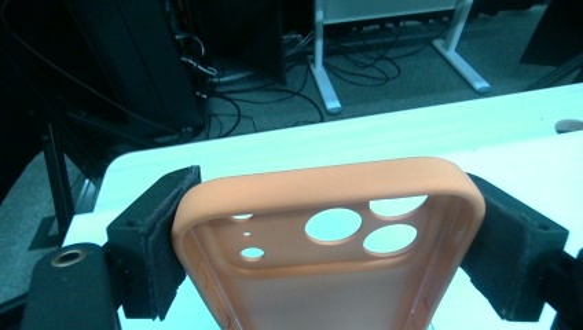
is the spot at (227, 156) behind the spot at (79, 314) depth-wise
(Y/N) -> Y.
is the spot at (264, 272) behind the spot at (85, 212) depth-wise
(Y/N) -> N.
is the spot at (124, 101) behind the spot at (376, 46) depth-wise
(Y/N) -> N.
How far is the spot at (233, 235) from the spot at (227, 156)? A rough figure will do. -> ~11 inches.
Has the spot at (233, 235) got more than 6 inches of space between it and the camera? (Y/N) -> N.
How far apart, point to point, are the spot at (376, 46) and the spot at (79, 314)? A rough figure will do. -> ~77 inches.
